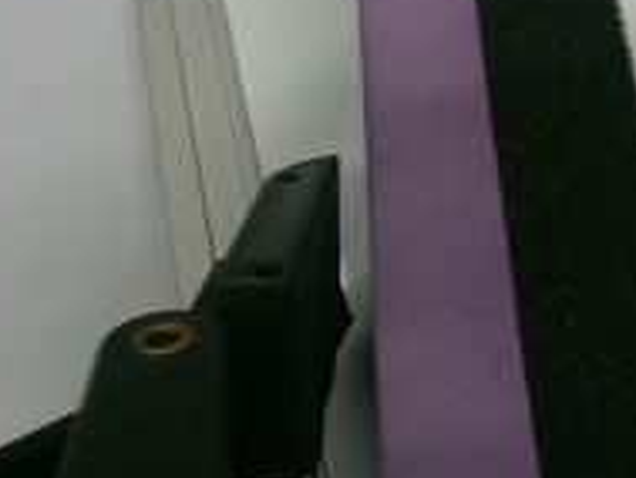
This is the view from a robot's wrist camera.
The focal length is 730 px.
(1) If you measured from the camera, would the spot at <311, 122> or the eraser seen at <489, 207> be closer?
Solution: eraser seen at <489, 207>
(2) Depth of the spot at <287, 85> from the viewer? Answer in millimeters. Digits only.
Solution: 139
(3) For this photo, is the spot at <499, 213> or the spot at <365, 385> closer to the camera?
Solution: spot at <499, 213>
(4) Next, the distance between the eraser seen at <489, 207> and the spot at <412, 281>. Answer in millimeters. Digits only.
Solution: 10
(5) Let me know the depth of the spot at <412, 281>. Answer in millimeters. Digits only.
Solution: 66
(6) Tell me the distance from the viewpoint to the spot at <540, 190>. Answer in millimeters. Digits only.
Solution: 65
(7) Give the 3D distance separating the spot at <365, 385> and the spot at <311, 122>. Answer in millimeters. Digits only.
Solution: 55
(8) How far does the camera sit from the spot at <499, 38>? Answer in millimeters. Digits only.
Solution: 71
